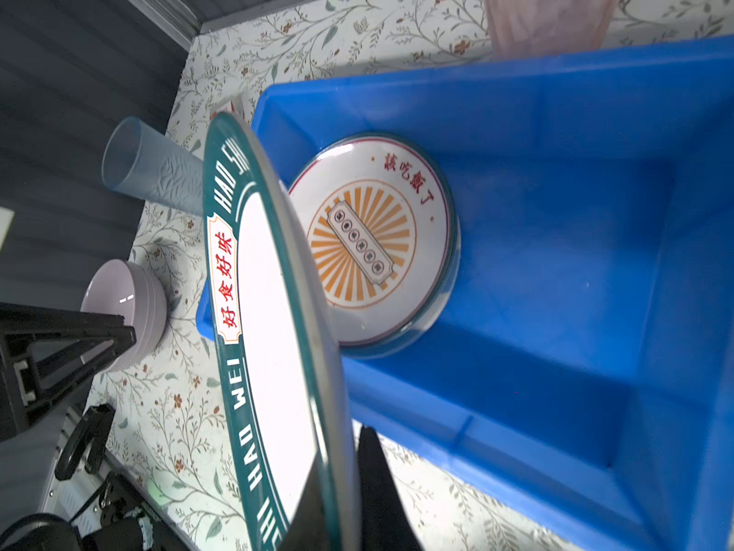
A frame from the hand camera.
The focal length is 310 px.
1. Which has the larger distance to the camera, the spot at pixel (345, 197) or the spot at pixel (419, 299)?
The spot at pixel (345, 197).
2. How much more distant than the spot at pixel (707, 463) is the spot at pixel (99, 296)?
About 334 millimeters.
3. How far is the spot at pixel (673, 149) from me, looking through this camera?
About 224 millimeters.
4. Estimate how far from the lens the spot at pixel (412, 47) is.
About 353 millimeters.
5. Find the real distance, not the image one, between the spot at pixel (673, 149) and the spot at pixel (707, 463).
About 190 millimeters.
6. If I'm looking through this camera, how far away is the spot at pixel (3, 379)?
About 176 millimeters.
